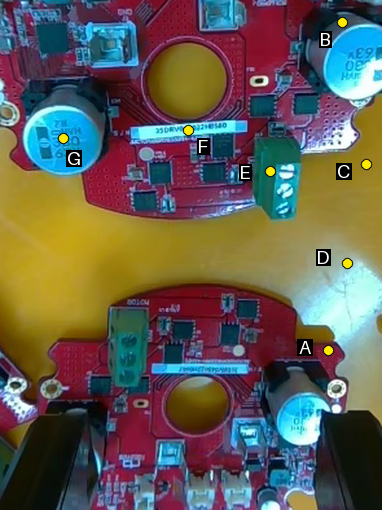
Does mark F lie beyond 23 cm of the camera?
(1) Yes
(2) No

2

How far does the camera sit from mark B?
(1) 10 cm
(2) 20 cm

1

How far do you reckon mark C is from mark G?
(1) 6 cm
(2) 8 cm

2

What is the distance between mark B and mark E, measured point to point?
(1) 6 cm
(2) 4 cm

2

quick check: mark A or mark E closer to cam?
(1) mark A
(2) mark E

2

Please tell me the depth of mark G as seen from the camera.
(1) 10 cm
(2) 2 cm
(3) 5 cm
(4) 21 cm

1

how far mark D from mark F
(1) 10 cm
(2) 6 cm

2

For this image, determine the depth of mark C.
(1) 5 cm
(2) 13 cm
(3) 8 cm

2

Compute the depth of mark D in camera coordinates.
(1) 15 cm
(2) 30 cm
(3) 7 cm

1

